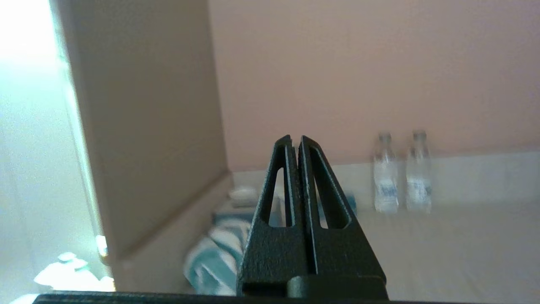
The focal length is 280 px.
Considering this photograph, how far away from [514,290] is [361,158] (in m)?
0.447

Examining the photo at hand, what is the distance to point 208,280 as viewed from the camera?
1.554 ft

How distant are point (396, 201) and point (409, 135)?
0.198 metres

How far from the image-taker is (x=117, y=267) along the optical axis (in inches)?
15.20

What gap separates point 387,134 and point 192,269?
637 millimetres

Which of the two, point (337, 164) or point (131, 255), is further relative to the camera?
point (337, 164)

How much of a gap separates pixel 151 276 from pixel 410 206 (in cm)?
69.2

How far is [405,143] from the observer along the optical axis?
2.663 feet

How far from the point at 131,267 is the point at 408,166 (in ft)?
2.368

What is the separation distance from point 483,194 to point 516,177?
0.090 meters

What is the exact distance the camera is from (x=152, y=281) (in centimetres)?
43.7

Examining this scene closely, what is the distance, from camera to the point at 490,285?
1.510 ft

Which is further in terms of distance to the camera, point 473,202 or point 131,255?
point 473,202

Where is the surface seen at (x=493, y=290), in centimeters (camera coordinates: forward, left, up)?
(45.0, -37.0, -22.2)

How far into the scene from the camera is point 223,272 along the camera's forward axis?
46.2 centimetres

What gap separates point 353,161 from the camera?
0.822 meters

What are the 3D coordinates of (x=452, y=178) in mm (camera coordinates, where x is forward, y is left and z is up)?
(776, -519, -65)

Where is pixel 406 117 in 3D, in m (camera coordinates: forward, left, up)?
(0.794, -0.395, 0.112)

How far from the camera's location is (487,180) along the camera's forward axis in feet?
2.500

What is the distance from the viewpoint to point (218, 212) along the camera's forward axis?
0.708m
